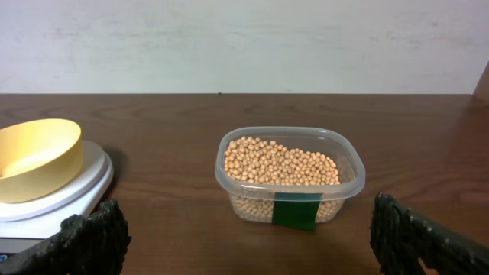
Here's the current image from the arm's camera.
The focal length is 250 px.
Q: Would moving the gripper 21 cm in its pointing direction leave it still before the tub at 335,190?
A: nope
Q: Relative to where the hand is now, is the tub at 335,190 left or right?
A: right
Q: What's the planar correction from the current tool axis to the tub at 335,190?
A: right by 8.9 cm and down by 7.5 cm
